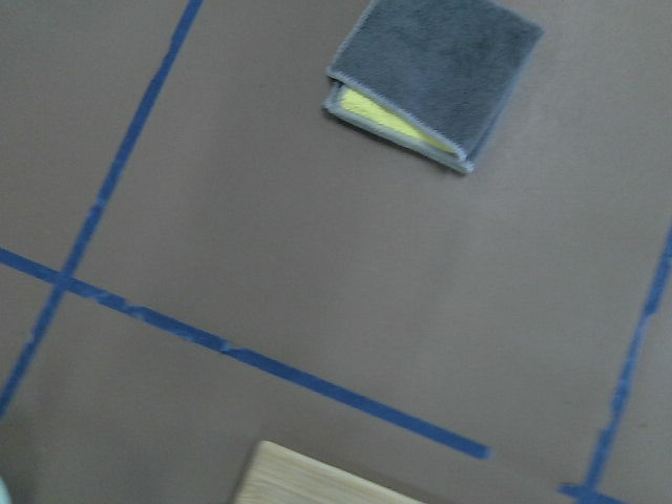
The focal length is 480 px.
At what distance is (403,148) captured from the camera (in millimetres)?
341

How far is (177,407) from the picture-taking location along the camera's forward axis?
31.6cm

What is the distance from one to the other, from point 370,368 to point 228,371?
0.093 m

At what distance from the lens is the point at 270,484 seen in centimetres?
29.7

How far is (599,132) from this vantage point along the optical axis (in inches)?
13.47

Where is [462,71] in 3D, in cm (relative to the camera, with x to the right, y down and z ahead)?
(9.0, -12.7, 34.5)

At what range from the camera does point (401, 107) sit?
33.9 cm

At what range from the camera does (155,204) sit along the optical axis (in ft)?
1.095

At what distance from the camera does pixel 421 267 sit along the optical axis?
0.328 metres

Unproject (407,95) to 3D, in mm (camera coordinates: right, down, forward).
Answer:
(51, -109, 341)

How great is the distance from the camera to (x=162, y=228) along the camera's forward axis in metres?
0.332

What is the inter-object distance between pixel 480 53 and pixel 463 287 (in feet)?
0.555

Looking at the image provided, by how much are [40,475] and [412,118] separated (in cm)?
34.1

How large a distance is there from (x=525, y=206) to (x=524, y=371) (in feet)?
0.365

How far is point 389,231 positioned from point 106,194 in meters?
0.197

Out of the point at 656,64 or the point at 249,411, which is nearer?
the point at 249,411

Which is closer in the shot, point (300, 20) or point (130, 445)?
point (130, 445)

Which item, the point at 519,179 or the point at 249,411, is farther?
the point at 519,179

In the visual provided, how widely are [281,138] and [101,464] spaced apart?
0.811ft

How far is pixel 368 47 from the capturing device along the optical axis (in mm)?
349

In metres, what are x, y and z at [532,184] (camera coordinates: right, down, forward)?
(0.137, -0.046, 0.337)
